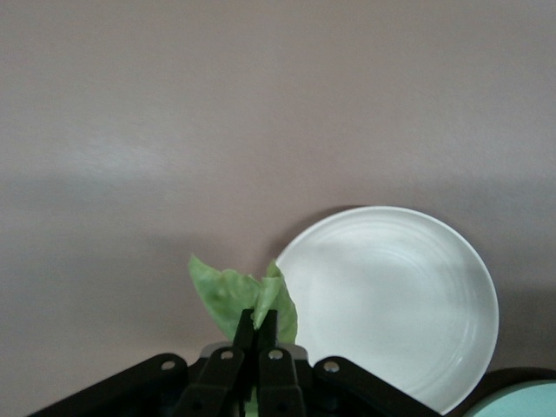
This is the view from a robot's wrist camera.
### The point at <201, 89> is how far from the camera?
0.288 metres

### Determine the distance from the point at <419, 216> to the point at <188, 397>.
0.227 metres

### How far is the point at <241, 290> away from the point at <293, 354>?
0.049 metres

